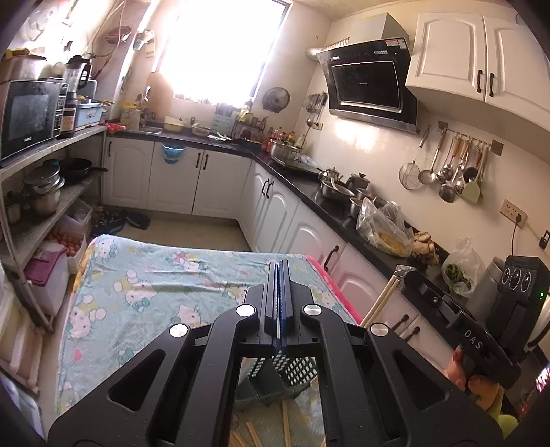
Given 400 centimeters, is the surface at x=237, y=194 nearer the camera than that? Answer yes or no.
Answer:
Yes
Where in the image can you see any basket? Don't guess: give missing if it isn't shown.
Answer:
x=292, y=371
